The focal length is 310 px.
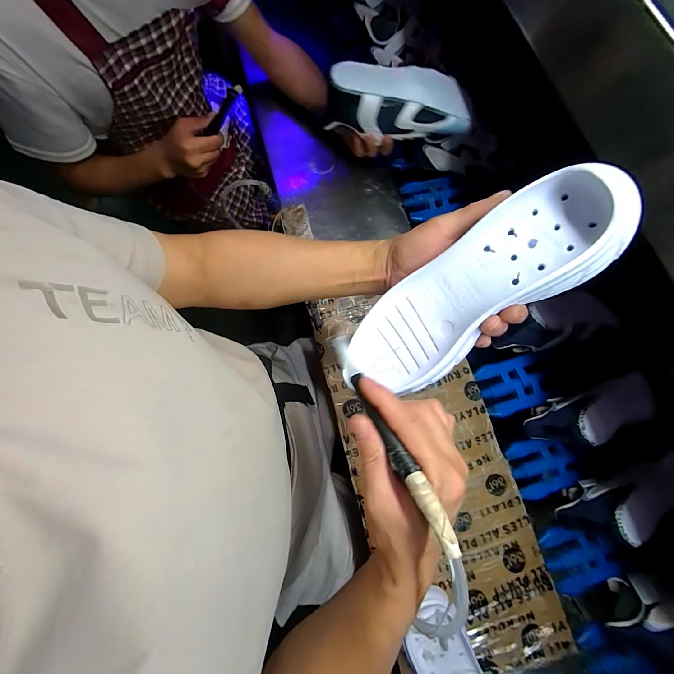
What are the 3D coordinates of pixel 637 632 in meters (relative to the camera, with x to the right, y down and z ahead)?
(0.417, 0.410, 0.426)

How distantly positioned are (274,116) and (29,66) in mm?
399

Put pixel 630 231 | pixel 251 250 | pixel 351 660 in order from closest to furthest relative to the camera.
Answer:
1. pixel 630 231
2. pixel 351 660
3. pixel 251 250

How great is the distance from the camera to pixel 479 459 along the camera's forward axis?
1.625 feet

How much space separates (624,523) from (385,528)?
16.98 inches

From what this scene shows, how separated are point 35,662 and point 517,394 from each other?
2.045 ft

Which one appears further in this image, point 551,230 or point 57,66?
point 57,66

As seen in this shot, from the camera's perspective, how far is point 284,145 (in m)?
0.710

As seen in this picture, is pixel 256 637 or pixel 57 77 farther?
pixel 57 77

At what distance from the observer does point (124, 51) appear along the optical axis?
0.472 meters

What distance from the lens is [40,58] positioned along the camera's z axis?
422mm

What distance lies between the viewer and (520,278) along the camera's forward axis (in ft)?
0.819

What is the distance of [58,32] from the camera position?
41.9 cm

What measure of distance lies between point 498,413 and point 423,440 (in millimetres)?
423

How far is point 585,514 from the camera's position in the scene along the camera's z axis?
45.9 centimetres

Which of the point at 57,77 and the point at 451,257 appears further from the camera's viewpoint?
the point at 57,77

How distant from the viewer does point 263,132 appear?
715 mm

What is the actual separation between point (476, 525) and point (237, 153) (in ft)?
3.106

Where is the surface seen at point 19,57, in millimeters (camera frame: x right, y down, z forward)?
(-428, -378, 414)

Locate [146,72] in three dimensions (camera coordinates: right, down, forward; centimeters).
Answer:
(-31.4, -43.7, 50.7)

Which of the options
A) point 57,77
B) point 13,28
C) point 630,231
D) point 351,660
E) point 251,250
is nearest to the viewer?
point 630,231

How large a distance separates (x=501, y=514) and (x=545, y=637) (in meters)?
0.169

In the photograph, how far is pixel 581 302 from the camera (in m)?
0.538
